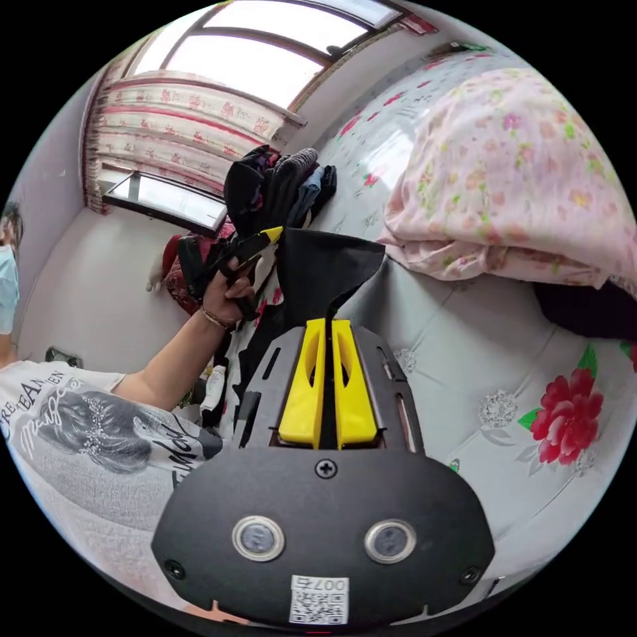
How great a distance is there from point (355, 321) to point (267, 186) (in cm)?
59.8

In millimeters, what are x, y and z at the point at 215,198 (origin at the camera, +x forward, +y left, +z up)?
(1577, 1147, 1425)

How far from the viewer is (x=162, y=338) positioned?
1.467 metres

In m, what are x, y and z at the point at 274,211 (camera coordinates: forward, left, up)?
(0.596, 0.165, 0.425)

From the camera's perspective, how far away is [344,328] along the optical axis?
4.28 inches

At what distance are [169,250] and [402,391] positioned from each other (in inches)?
82.26

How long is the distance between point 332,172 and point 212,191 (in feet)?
5.006

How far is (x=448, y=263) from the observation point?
142 millimetres

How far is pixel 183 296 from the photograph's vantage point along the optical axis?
1.465 meters

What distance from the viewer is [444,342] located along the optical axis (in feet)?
0.563

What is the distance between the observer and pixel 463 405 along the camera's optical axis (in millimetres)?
137

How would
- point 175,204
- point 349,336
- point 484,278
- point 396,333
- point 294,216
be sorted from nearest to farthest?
point 349,336, point 484,278, point 396,333, point 294,216, point 175,204

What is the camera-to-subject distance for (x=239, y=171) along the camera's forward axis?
0.435 meters

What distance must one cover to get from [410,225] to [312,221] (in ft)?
1.703

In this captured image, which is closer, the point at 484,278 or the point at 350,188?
the point at 484,278

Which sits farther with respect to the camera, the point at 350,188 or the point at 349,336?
the point at 350,188

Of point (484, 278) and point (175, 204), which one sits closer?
point (484, 278)

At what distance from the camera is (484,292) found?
0.145m

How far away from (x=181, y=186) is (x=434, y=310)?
231.3 centimetres

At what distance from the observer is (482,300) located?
146 mm

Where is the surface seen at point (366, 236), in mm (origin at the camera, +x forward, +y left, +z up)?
(330, -91, 176)

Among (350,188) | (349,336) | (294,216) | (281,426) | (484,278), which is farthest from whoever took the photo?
(294,216)

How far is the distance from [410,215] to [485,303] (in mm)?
128
